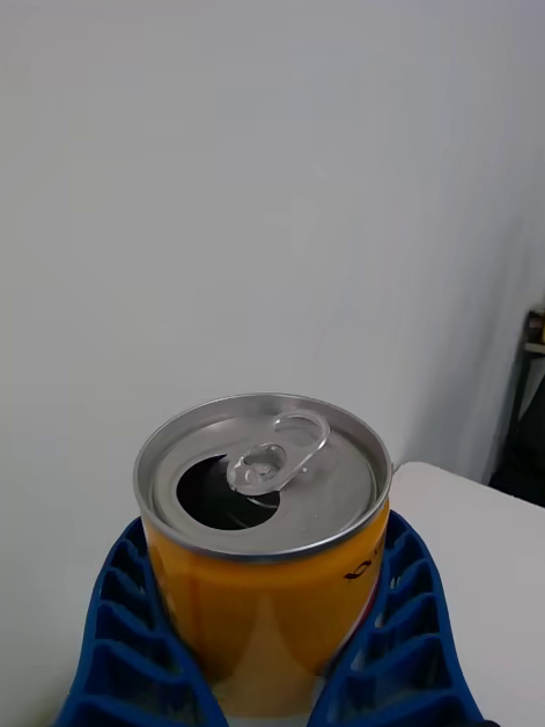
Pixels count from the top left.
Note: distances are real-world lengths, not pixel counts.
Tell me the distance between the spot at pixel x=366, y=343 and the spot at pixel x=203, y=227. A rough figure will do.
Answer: 321 mm.
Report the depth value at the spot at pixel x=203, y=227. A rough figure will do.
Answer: 320 mm.
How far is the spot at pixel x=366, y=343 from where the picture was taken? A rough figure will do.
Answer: 584 mm.
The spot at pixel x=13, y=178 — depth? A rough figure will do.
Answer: 219 mm.
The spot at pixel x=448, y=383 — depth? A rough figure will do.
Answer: 967 mm.
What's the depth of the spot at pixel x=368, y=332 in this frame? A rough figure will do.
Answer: 582 mm.
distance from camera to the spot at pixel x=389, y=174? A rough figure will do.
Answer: 503 mm.
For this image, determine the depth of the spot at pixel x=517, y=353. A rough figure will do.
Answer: 1614 mm.
